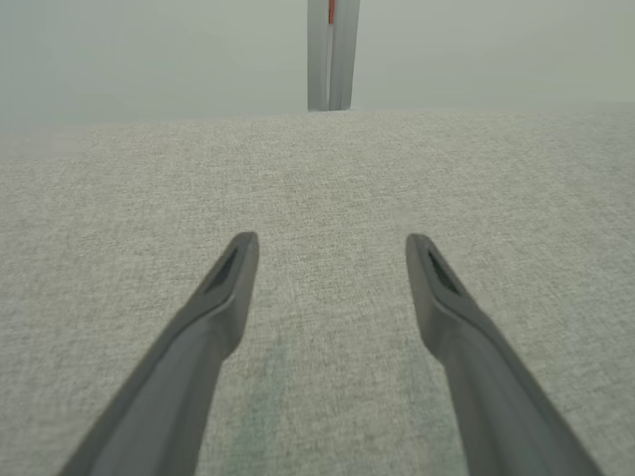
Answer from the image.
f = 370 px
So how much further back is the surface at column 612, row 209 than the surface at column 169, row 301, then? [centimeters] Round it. roughly 5 cm
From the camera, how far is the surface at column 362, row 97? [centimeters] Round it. roughly 63 cm
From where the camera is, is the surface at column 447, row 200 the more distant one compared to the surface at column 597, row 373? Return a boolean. true
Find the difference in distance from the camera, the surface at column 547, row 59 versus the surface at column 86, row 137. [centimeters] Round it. roughly 38 cm
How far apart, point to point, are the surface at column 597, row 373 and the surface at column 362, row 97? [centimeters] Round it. roughly 58 cm
